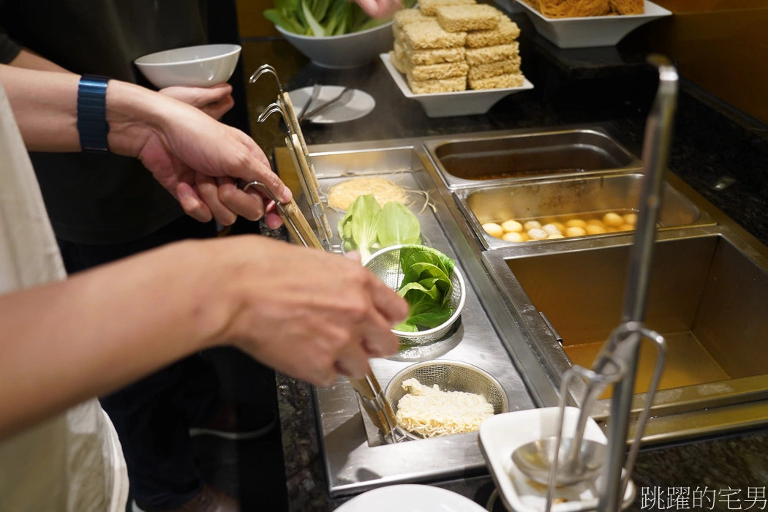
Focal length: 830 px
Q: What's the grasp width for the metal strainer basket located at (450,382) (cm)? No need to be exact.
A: 12
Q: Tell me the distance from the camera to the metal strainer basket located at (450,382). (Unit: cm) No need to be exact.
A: 88
